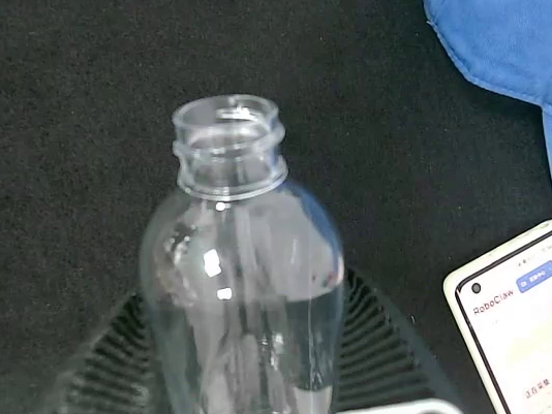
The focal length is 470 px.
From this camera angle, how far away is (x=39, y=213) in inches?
7.59

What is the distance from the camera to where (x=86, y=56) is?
0.203m

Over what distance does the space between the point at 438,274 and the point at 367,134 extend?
74 mm

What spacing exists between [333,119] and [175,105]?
0.072m

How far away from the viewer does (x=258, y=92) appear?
21.4 centimetres

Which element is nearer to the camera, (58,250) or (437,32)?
(58,250)

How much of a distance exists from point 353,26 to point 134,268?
0.151 m

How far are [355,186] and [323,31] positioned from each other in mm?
75

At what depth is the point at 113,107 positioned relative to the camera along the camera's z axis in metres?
0.202

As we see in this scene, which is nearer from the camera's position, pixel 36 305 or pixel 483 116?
pixel 36 305

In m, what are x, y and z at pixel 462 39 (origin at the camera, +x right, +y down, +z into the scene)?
(0.087, -0.078, 0.220)

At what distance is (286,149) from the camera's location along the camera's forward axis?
0.703ft

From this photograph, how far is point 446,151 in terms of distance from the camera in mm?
229

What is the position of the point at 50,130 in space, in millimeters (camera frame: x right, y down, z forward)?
(-94, -32, 196)

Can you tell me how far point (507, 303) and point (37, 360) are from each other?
210 mm

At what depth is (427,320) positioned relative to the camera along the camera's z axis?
218 mm

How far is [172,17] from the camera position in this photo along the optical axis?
0.211 meters

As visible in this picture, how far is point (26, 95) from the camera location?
197 mm

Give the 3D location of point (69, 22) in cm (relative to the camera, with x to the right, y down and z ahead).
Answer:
(-8.9, -8.0, 20.6)

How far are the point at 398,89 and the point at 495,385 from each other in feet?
0.484

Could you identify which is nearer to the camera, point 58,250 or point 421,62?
point 58,250
